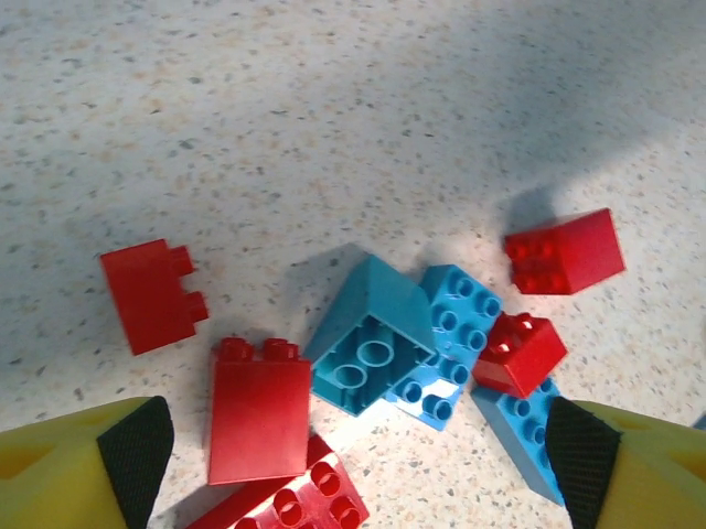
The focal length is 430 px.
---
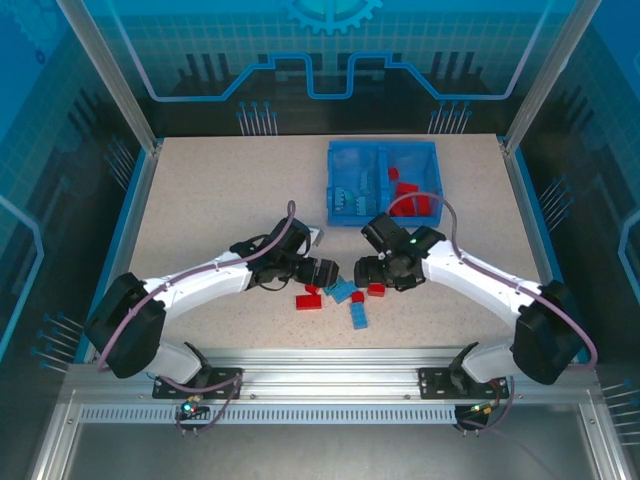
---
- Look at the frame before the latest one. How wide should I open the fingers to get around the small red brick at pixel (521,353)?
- 3.0 centimetres
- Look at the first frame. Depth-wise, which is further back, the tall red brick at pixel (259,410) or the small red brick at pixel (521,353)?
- The small red brick
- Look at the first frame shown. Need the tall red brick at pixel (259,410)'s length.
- 4.6 centimetres
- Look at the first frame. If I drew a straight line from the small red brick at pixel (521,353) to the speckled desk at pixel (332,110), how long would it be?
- 13.1 centimetres
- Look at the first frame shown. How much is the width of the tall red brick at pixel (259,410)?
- 3.1 centimetres
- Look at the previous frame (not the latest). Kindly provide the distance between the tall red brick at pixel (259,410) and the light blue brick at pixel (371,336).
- 4.6 centimetres
